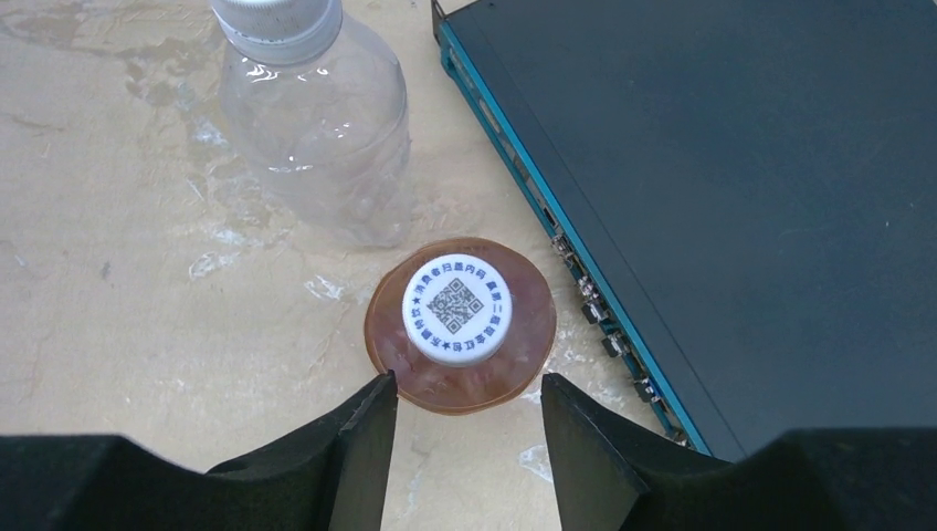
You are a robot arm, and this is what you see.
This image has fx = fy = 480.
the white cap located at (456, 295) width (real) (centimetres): 3
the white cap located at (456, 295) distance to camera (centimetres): 14
